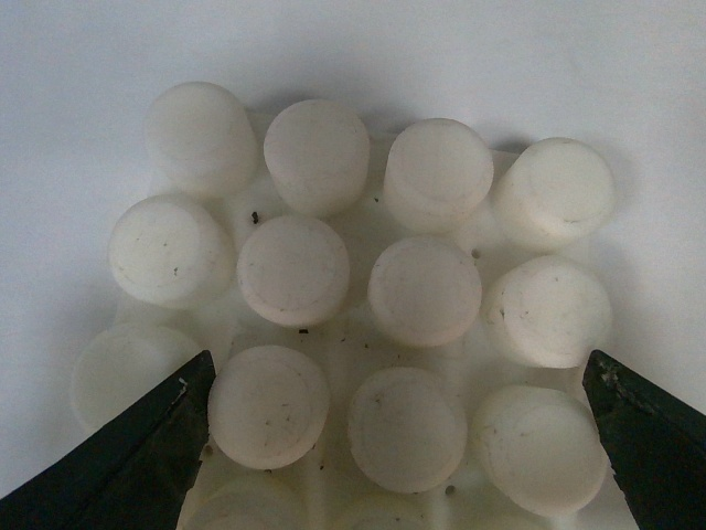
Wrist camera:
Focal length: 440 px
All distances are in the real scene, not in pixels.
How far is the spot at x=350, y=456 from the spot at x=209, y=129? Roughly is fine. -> The distance is about 8 cm.
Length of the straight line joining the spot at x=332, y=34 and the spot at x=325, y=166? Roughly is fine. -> About 6 cm.
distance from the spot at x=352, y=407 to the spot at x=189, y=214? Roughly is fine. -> Approximately 6 cm.
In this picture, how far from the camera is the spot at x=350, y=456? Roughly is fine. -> About 11 cm.
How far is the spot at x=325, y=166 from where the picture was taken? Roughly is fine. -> That's 10 cm.
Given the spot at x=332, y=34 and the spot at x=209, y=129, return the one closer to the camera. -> The spot at x=209, y=129, it seems.
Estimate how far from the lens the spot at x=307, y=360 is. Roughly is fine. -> 9 cm or so.
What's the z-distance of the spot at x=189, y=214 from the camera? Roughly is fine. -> The camera is 10 cm from the spot at x=189, y=214.
